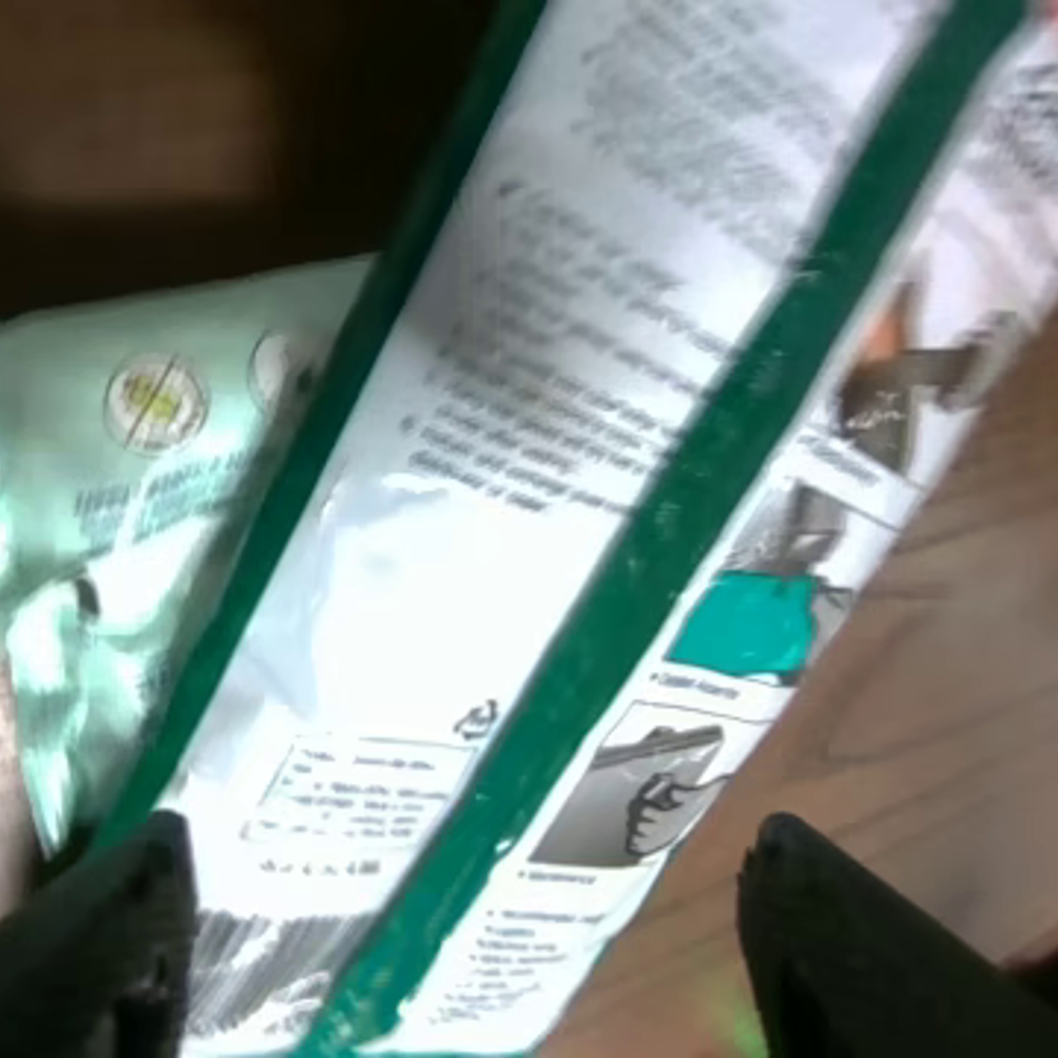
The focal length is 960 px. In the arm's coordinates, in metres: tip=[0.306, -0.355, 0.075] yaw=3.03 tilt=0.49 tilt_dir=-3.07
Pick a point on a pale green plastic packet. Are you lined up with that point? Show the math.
Pale green plastic packet: at (89, 421)
Going straight down, the gripper lands at: (296, 658)
Gap right in the image ≈ -0.022 m
Gap up in the image ≈ 0.034 m
Image right, in the arm's axes = (cos(yaw), sin(yaw)) = (cos(3.03), sin(3.03)) = (-0.994, 0.111)
Image up, in the arm's axes = (-sin(yaw), cos(yaw)) = (-0.111, -0.994)
Move = gap right × image right + gap up × image up = -0.022 × (-0.994, 0.111) + 0.034 × (-0.111, -0.994) = (0.018, -0.036) m
Goal = tip + move = (0.306, -0.355) + (0.018, -0.036) = (0.324, -0.391) m
Length of the move = √(0.018² + (-0.036)²) = 0.040 m
Lined up (within 0.02 m)? 0.040 ≥ 0.02, so no
